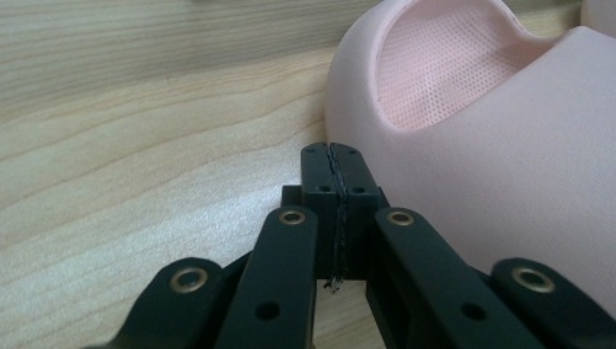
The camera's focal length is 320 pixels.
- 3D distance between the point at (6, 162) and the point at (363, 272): 11.9cm.
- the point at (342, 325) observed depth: 10.4cm.
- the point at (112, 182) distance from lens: 10.7cm.
